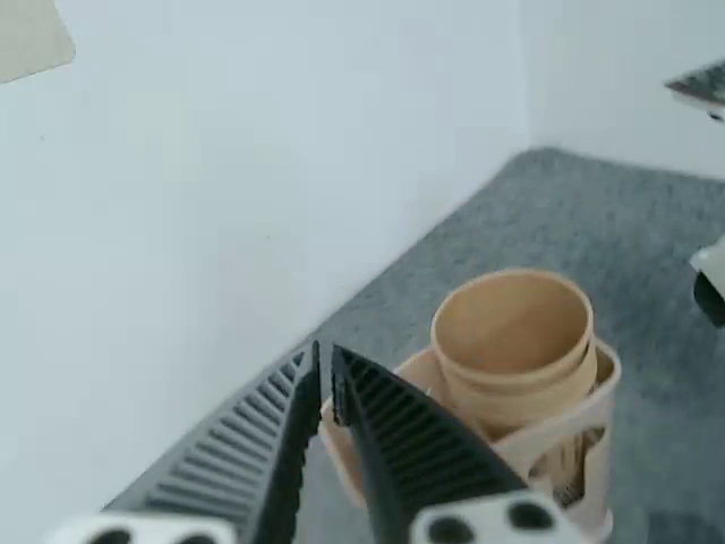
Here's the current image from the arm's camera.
The distance between the camera and the spot at (404,264) comes out to 538 mm.
The estimated depth of the spot at (565,389) from the camera is 235 mm.
From the viewpoint of this photo, the spot at (213,183) is 452 mm away.
Of the spot at (570,179) and the spot at (426,408), the more remote from the camera is the spot at (570,179).
The spot at (426,408) lies at a distance from the spot at (213,183) of about 392 mm.
From where the picture was taken, the spot at (407,183) is about 611 mm away.
